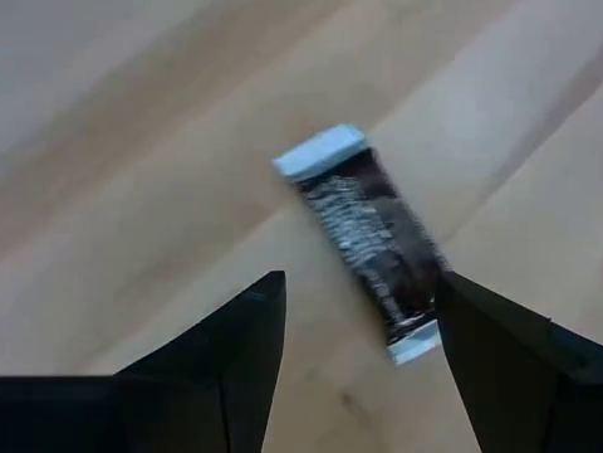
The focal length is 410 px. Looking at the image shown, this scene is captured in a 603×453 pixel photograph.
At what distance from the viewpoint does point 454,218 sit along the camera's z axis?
0.459 feet

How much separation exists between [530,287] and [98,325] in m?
0.140

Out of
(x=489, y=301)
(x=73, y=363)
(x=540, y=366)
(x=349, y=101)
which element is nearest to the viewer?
(x=540, y=366)

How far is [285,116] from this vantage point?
0.147 m

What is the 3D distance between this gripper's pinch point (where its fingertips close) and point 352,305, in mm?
25

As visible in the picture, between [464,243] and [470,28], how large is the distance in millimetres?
90

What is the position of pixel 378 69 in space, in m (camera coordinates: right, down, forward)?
(0.029, -0.059, 0.153)

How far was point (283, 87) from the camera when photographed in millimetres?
149

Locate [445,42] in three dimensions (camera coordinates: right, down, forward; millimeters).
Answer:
(57, -73, 157)

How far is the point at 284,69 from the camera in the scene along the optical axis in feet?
0.495

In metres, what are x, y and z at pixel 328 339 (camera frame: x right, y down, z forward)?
(0.009, 0.035, 0.129)

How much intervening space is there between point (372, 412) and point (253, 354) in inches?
2.72

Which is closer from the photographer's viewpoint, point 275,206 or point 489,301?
point 489,301

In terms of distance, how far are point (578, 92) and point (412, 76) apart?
0.226 ft

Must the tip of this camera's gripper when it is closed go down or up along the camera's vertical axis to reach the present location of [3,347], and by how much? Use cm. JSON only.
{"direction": "down", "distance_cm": 1.8}

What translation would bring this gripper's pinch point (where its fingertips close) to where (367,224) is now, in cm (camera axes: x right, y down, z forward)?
(0.3, -1.8, 2.6)

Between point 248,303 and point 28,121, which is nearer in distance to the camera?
point 248,303

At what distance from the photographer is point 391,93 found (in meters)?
0.151

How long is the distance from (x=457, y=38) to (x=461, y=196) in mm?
67

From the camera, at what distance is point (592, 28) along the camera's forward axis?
0.534ft

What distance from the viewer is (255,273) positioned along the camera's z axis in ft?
0.436

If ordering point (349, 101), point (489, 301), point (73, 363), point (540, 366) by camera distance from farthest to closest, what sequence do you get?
1. point (349, 101)
2. point (73, 363)
3. point (489, 301)
4. point (540, 366)

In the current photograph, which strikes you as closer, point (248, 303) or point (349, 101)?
point (248, 303)

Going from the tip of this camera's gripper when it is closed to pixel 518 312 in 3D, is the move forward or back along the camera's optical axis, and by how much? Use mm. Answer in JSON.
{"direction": "back", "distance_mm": 30}

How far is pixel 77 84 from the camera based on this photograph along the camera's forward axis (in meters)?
0.146

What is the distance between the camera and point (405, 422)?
0.124m

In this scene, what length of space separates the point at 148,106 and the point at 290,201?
0.060m
